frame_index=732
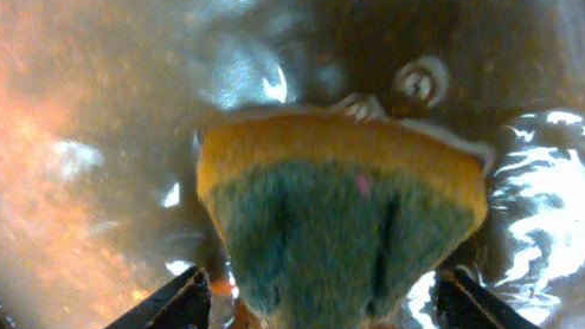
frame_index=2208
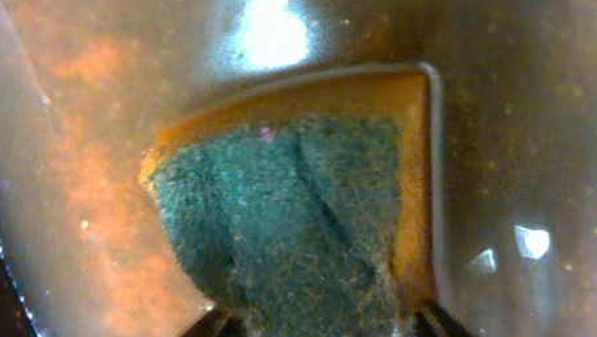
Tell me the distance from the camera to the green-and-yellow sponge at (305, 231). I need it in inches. approx. 3.1 in
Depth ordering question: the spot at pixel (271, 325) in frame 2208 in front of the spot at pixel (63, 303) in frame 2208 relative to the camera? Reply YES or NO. YES
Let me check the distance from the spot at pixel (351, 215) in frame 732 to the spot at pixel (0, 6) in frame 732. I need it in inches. approx. 3.2 in
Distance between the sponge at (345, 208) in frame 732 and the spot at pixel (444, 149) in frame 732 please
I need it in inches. approx. 0.9 in
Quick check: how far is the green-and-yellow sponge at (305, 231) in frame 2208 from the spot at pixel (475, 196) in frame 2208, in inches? approx. 1.6 in
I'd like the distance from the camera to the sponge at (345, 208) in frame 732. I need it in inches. approx. 2.8 in
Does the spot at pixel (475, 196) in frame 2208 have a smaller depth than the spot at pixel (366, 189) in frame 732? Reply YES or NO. NO
